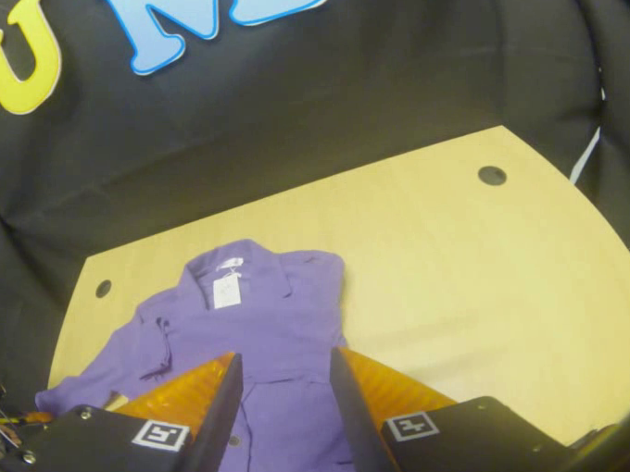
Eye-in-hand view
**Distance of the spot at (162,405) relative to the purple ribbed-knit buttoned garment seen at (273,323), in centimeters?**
31.5 cm

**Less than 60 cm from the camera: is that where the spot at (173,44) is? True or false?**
true

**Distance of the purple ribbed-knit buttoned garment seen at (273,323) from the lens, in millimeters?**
393 mm

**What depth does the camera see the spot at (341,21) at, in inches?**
14.4 in

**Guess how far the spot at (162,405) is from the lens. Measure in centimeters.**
8.5 cm

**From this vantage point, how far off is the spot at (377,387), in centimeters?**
10.8 cm

